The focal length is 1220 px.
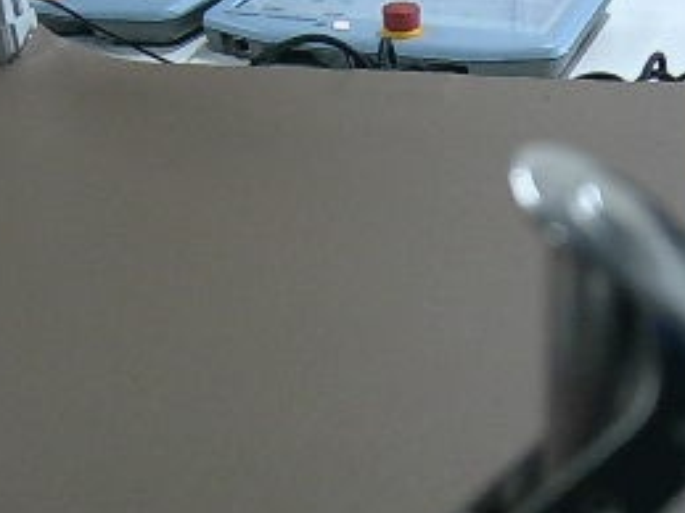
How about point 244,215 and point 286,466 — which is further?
point 244,215

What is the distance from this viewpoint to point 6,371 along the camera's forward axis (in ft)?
1.445

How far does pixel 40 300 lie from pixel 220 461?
0.131 m

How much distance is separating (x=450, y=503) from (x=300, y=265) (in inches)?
6.31

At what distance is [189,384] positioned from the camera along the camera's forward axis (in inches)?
16.75

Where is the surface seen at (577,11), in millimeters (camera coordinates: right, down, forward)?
(185, -191, 969)

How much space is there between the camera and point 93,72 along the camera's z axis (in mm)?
688

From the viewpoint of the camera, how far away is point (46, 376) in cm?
43.6

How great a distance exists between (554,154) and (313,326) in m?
0.179

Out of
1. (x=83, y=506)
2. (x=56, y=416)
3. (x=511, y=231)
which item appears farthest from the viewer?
(x=511, y=231)

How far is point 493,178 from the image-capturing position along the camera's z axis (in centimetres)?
55.7

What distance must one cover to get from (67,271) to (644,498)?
0.438 metres

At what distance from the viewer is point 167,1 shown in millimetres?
1041

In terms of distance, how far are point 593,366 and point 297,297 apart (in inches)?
15.28

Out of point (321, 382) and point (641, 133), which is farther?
point (641, 133)

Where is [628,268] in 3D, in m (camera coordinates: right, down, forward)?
(0.020, 0.001, 0.086)

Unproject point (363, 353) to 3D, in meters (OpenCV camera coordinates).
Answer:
(0.008, 0.034, 0.437)

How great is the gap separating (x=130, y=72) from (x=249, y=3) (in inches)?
14.08

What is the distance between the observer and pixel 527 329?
1.461 ft

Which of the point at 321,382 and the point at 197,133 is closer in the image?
the point at 321,382

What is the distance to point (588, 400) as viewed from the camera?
0.289 feet

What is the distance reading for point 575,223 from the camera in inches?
3.49

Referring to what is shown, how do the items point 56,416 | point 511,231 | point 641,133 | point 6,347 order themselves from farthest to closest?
point 641,133
point 511,231
point 6,347
point 56,416
